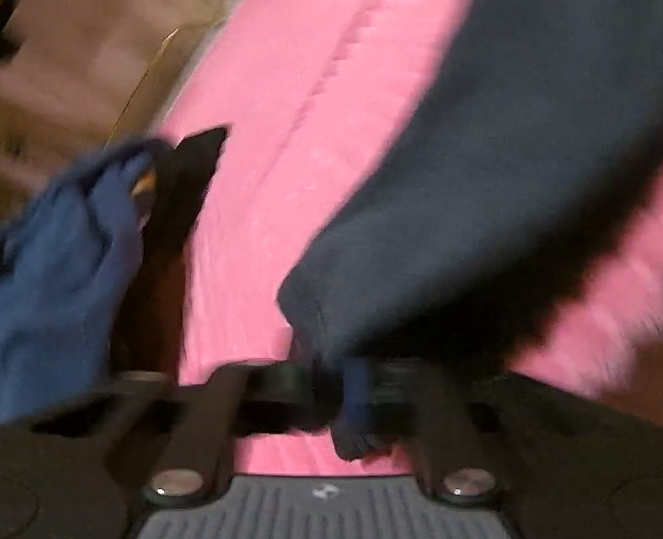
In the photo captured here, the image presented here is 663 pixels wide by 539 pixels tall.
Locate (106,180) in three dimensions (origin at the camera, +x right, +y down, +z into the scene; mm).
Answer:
(-235, -89, 478)

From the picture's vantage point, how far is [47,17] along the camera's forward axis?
5.027ft

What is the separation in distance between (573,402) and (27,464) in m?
0.092

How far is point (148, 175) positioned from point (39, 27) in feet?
5.338

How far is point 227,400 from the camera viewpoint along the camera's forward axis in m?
0.090

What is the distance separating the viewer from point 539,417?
0.081 meters

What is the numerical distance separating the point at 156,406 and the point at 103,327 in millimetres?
383

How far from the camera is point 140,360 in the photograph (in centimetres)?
43.9

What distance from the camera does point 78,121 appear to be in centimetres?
177.2

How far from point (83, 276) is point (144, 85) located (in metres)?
1.562

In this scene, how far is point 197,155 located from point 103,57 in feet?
5.043

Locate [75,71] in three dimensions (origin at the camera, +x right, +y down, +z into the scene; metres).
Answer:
(-1.023, -0.764, 1.692)

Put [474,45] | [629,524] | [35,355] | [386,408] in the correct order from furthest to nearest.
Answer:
[35,355] → [474,45] → [386,408] → [629,524]

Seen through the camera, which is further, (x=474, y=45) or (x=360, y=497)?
(x=474, y=45)

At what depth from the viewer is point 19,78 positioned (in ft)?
5.249

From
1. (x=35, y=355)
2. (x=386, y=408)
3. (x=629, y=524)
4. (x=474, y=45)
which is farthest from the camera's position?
(x=35, y=355)

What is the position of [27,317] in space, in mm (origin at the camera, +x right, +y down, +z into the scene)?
(-306, 55, 438)

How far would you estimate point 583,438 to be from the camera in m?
0.070

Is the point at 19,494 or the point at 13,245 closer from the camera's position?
the point at 19,494

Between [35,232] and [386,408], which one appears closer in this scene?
[386,408]

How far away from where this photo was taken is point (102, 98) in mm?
1772

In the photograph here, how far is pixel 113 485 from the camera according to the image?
61mm

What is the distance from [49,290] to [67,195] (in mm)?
103
